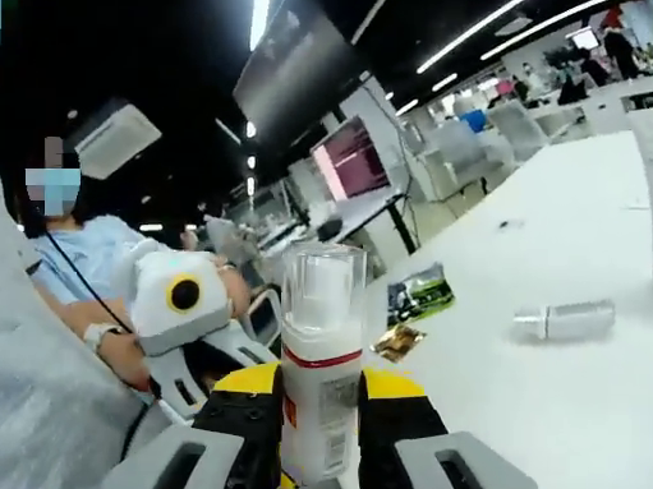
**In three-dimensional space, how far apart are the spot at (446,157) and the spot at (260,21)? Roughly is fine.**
around 220 cm

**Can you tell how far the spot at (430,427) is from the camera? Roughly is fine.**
around 6 cm

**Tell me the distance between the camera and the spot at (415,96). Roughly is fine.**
around 455 cm

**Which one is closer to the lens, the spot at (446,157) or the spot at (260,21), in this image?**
the spot at (260,21)

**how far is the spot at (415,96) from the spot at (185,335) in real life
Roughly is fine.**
around 562 cm

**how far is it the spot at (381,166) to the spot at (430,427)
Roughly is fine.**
around 70 cm

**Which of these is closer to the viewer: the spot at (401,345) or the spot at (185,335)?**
the spot at (185,335)

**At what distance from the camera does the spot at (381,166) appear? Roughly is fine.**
around 70 cm

